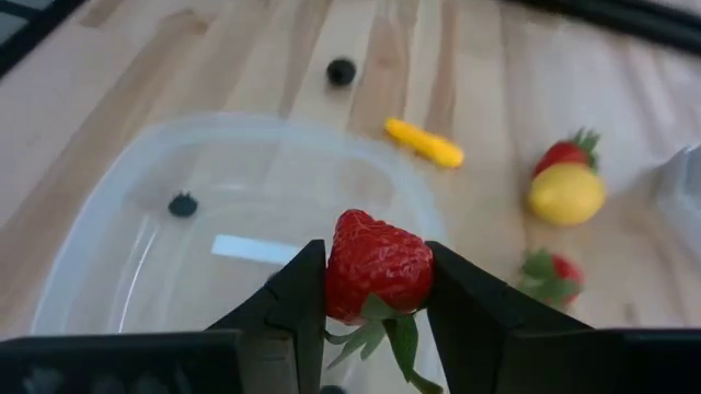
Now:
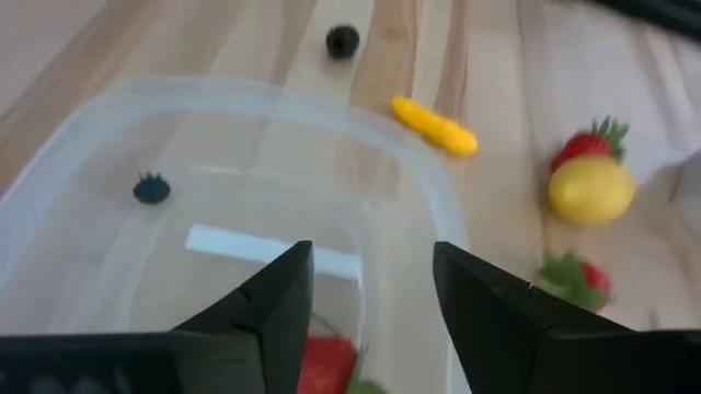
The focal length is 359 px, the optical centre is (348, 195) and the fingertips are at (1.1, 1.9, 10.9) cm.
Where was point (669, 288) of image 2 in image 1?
[644, 280]
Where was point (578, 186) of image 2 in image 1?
[552, 192]
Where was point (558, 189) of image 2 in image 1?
[535, 195]
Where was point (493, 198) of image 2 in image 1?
[478, 204]
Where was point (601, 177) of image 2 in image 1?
[573, 183]
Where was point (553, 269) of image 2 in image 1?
[531, 265]
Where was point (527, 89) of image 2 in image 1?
[511, 104]
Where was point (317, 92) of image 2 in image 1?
[319, 118]
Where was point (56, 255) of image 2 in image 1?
[109, 261]
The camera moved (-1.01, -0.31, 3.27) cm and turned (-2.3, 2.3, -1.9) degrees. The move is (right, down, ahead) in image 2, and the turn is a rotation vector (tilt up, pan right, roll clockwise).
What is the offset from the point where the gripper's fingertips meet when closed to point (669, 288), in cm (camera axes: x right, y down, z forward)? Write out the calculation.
In image 1: (644, 280)
Lens distortion: small
With the camera's turn undone = (644, 280) rotated by (2.3, -2.3, 1.9) degrees = (615, 272)
Parallax in x = 615 - 669 = -54 px
Pixels from centre = 615 - 348 = 267 px
Depth = (focal length * move right - pixels from centre * move ahead) / parallax = (359 * (-1.01) - 267 * 3.27) / (-54) = (-362.59 - 873.09) / (-54) = -1235.68 / (-54) = 22.9 cm
Right of the camera ~ 20.8 cm
Down from the camera ~ 6.0 cm
Offset = (right, down, depth) - fingertips = (20.8, 6.0, 22.9) - (1.1, 1.9, 10.9) = (19.7, 4.1, 12.0) cm
Would closing now pinch that exact spot? no
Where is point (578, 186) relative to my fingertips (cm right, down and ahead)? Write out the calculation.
In image 1: (552, 192)
Lens distortion: small
With the camera's turn undone = (552, 192) rotated by (2.3, -2.3, 1.9) degrees = (534, 184)
Parallax in x = 534 - 578 = -44 px
Pixels from centre = 534 - 348 = 186 px
Depth = (focal length * move right - pixels from centre * move ahead) / parallax = (359 * (-1.01) - 186 * 3.27) / (-44) = (-362.59 - 608.22) / (-44) = -970.81 / (-44) = 22.1 cm
Right of the camera = (x - centre x) * depth / focal length = (578 - 348) * 22.1 / 359 = 14.2 cm
Down from the camera = (y - centre y) * depth / focal length = (186 - 195) * 22.1 / 359 = -0.6 cm
Offset = (right, down, depth) - fingertips = (14.2, -0.6, 22.1) - (1.1, 1.9, 10.9) = (13.1, -2.5, 11.2) cm
Would closing now pinch that exact spot? no
